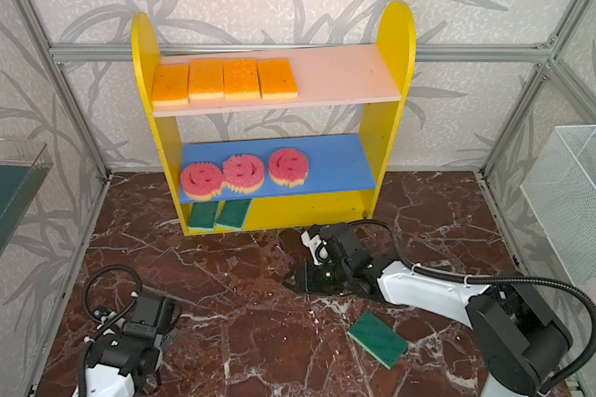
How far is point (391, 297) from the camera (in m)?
0.660
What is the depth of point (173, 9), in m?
0.907
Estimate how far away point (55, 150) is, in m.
1.032
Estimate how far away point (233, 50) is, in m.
0.966
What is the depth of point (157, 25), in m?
0.934
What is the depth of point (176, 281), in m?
1.000
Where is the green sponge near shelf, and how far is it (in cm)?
(202, 216), 109.2 cm
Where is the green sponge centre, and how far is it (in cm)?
(231, 214), 109.7 cm
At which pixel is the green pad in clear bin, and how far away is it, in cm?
(7, 193), 68.3 cm
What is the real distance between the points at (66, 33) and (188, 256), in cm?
60.5
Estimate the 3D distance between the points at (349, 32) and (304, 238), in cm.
50.0
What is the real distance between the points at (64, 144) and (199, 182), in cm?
41.5
